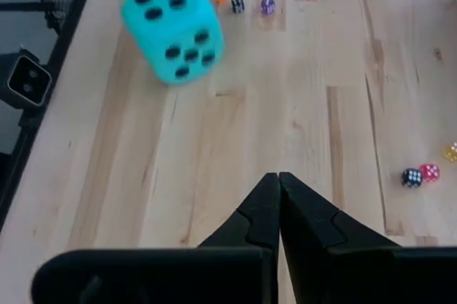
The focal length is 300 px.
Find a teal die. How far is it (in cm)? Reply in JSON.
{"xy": [170, 20], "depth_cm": 27.5}
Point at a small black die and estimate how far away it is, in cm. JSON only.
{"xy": [411, 177], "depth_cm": 26.7}
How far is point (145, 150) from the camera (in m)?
0.308
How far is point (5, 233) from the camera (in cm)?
28.3
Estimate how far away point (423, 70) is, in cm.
32.4
